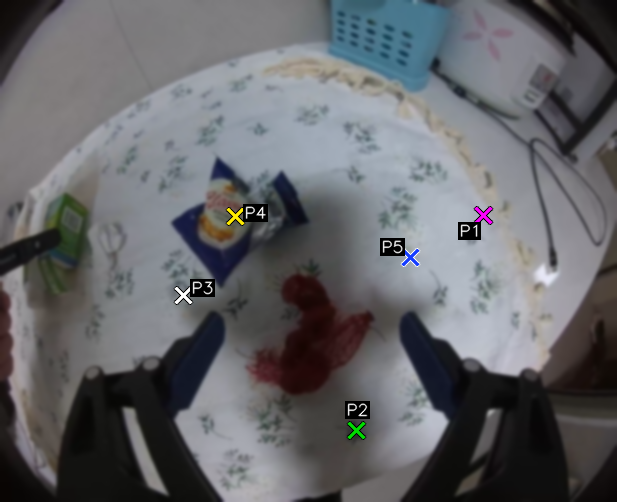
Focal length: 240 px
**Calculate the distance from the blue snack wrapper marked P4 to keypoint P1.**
22.6cm

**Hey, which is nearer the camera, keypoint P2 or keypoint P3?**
keypoint P2

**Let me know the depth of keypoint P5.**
17.7cm

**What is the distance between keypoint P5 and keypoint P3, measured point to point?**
18.3cm

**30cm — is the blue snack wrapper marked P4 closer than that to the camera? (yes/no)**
yes

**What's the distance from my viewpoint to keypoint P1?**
18.9cm

